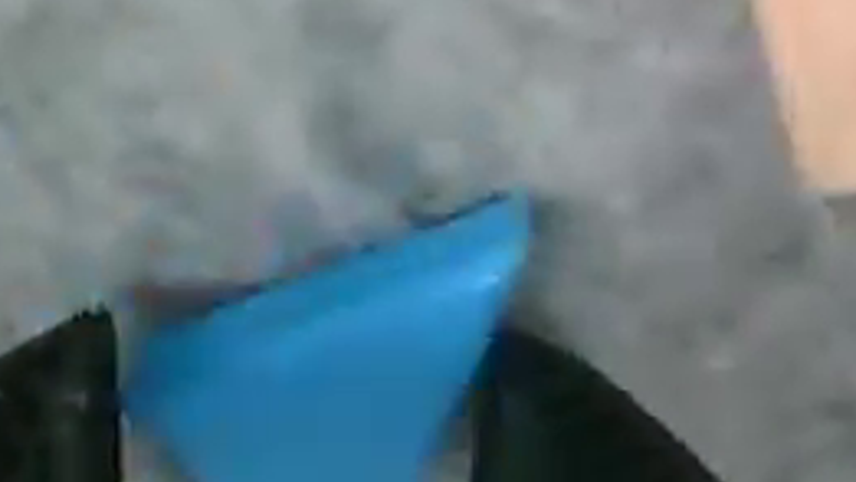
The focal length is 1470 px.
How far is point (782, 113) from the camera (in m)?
0.103
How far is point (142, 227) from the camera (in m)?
0.117
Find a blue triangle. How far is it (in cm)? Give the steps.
Position in the image: (303, 398)
Endpoints: (181, 321), (440, 433)
Size in the image = sqrt((440 - 181)**2 + (433 - 321)**2) = 282 px
Physical size ~ 2.2 cm
Distance from the camera = focal length * physical size / size in the image = 1470 * 2.2 / 282 = 11.5 cm
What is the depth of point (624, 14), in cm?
10.1
